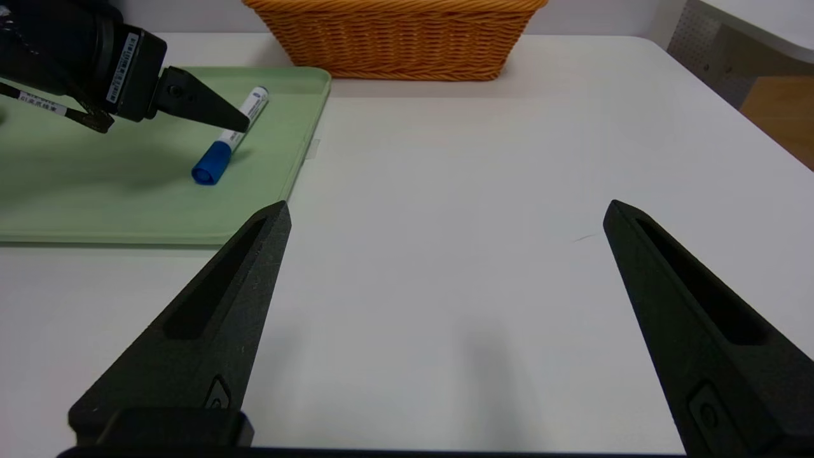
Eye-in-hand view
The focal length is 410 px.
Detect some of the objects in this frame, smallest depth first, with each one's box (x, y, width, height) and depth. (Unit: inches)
1. blue and white marker: [191, 87, 77, 98], 11.8 in
2. green tray: [0, 67, 330, 178], 12.2 in
3. brown wicker basket: [243, 0, 305, 81], 16.0 in

